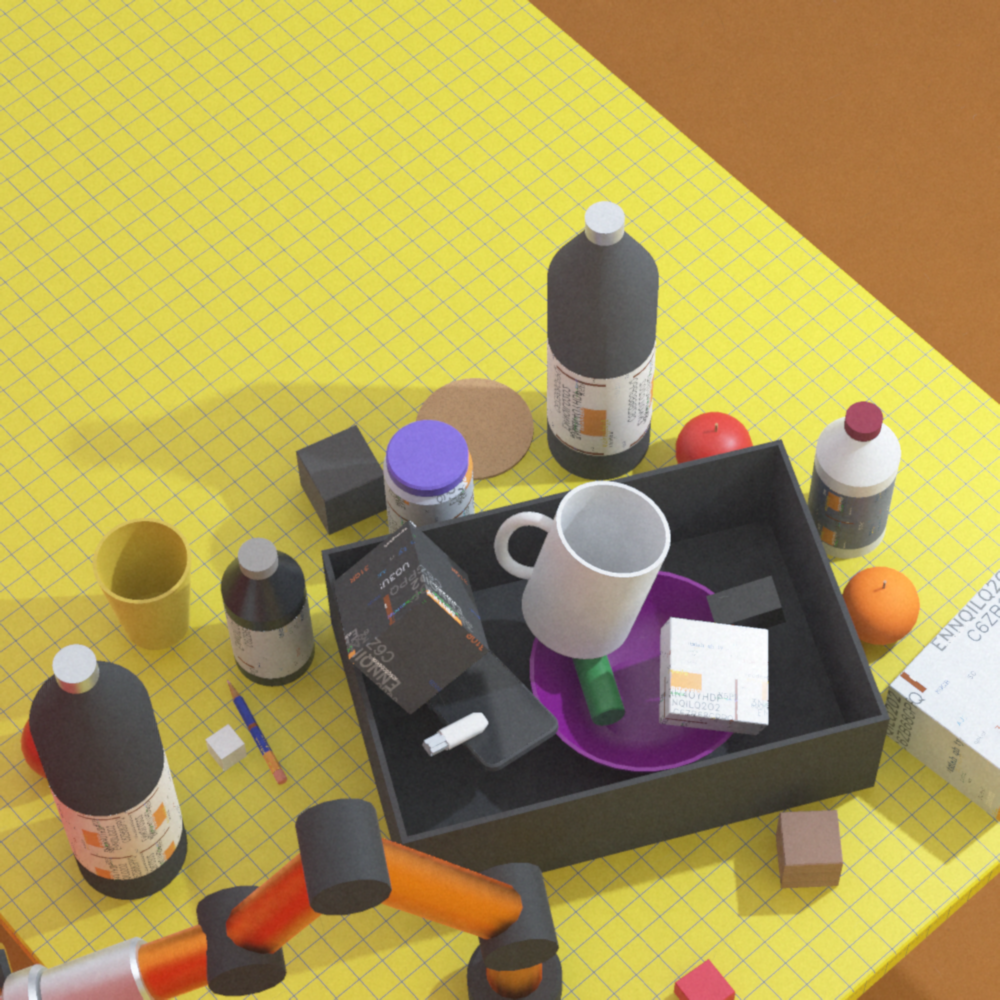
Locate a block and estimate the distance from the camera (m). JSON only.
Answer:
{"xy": [342, 479], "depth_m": 2.309}

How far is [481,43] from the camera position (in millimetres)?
2619

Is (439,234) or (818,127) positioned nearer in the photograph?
(439,234)

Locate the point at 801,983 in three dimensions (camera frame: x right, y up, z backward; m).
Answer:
(0.230, -0.368, -2.136)

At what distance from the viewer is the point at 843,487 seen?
223.6 cm

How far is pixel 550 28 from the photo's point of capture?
2.63m

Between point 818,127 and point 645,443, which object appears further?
point 818,127

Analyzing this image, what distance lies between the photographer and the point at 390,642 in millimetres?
2086

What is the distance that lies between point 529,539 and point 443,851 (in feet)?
0.95

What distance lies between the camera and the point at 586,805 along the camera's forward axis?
210.1 cm

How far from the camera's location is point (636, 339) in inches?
86.80

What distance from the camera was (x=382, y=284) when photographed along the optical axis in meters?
2.48

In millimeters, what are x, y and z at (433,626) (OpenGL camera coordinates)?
(-49, -94, -2086)

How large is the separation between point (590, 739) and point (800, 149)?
1308 mm

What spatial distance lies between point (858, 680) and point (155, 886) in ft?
1.86

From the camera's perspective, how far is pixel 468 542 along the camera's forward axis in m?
2.24

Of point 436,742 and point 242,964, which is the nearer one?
point 242,964

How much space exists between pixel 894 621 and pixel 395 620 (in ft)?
1.40
